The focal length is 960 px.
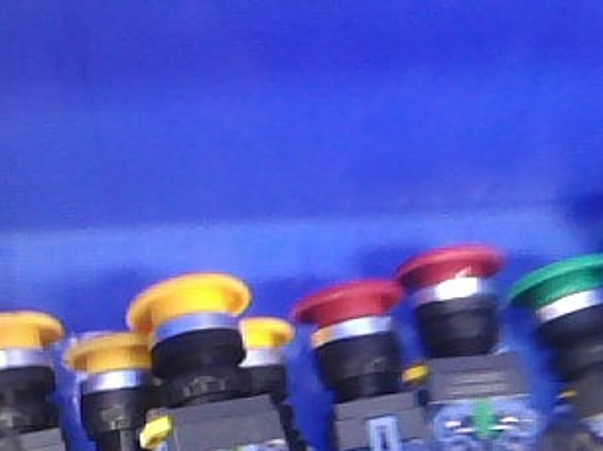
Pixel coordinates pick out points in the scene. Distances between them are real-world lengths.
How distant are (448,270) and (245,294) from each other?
0.074 m

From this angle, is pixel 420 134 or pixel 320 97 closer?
pixel 320 97

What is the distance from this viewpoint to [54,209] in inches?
13.37

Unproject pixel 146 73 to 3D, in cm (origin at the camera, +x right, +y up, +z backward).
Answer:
(-4.5, 4.4, -28.2)

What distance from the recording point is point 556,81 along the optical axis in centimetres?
30.6

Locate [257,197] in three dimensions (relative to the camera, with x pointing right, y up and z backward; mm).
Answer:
(-16, 10, -346)

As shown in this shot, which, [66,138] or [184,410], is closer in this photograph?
[184,410]

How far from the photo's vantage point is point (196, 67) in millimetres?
281

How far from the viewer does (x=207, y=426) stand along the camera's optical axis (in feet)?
0.885

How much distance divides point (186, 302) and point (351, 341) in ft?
0.190

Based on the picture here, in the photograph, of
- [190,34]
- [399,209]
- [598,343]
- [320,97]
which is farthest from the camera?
[399,209]

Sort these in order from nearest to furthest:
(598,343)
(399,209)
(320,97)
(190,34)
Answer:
(190,34)
(320,97)
(598,343)
(399,209)

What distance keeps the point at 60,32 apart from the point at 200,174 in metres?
0.081

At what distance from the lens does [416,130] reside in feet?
1.050

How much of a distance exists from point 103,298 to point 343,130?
107 millimetres

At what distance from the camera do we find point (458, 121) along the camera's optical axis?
318 millimetres

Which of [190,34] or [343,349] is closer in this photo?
[190,34]

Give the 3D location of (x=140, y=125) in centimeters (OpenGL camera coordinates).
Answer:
(-5.0, 3.1, -30.2)

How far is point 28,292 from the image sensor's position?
0.344m

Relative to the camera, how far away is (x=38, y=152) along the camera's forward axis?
30.8cm

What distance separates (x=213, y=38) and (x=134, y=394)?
11.1 centimetres

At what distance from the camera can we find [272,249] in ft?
1.181

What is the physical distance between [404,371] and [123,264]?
0.363 feet
